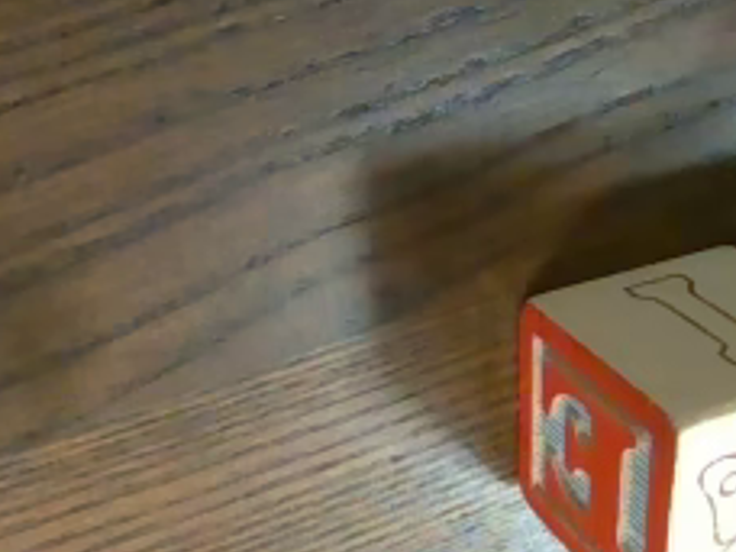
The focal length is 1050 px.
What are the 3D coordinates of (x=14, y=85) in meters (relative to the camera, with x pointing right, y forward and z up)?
(-0.031, 0.093, 0.017)

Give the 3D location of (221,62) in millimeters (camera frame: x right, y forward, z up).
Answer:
(-14, 99, 20)

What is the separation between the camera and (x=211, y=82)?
0.10 metres

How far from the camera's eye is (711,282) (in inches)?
4.89

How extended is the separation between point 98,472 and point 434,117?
52 millimetres

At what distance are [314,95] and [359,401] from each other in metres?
0.04

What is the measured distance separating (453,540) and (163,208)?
0.06m

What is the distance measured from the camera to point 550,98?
0.12 metres

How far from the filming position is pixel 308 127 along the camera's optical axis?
0.347ft

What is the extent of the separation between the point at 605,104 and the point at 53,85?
0.198 ft

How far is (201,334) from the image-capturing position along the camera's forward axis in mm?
110

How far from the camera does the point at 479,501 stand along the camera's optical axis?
0.14 meters

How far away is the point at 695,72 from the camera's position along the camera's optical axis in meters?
0.12

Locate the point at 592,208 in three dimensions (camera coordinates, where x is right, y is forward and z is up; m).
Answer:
(0.026, 0.124, 0.008)

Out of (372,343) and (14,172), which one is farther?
(372,343)

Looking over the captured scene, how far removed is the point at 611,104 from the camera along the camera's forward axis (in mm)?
119

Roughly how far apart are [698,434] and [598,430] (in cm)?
1.5

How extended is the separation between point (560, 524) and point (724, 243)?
0.137ft

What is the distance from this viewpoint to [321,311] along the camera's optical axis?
115 millimetres
